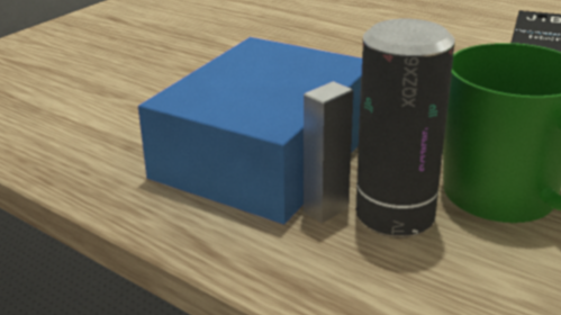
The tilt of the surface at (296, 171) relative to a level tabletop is 90 deg.
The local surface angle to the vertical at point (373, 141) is 0 deg.
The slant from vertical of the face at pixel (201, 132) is 0 deg.
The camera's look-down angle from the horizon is 31 deg.
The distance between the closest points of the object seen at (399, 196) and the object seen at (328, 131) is 0.005m.
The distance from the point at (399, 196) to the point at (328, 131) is 0.060m.
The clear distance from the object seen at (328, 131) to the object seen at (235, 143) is 0.004m.
